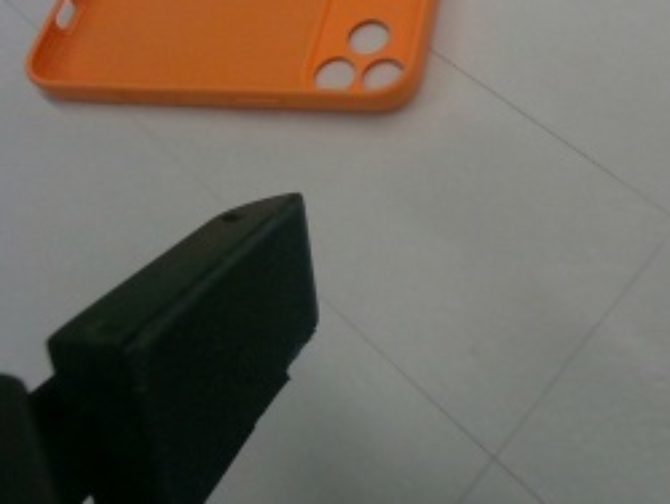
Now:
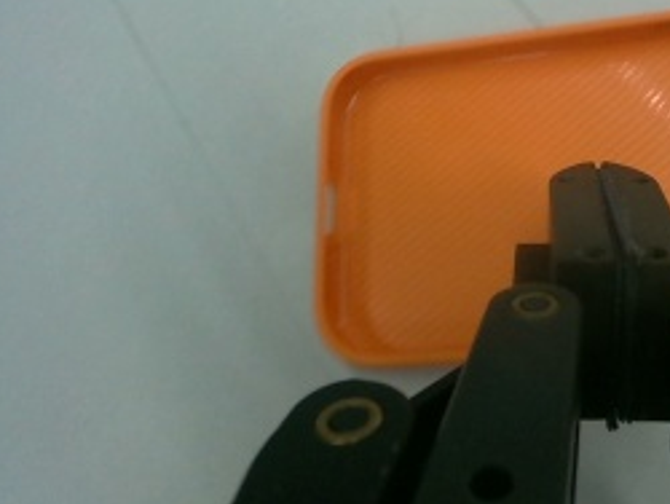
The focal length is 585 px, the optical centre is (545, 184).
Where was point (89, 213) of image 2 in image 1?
[21, 146]
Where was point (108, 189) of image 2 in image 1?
[34, 129]
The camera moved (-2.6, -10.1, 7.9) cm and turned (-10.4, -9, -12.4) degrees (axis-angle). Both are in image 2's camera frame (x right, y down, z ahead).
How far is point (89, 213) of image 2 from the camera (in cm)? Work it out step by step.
In image 1: (21, 146)
Lens distortion: small
With the camera's turn undone = (21, 146) rotated by (10.4, 9, 12.4) degrees = (178, -47)
Shift in y = -47 - 213 = -260 px
Pixels from centre = -47 - 184 = -231 px
Depth = (focal length × move down - pixels from centre × move ahead) / shift = (585 × (-10.1) - (-231) × 7.9) / (-260) = (-5908.5 - (-1824.9)) / (-260) = -4083.6 / (-260) = 15.7 cm
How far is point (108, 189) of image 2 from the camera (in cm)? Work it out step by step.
In image 1: (34, 129)
Lens distortion: small
With the camera's turn undone = (34, 129) rotated by (10.4, 9, 12.4) degrees = (190, -62)
Shift in y = -62 - 189 = -251 px
Pixels from centre = -62 - 184 = -246 px
Depth = (focal length × move down - pixels from centre × move ahead) / shift = (585 × (-10.1) - (-246) × 7.9) / (-251) = (-5908.5 - (-1943.4)) / (-251) = -3965.1 / (-251) = 15.8 cm
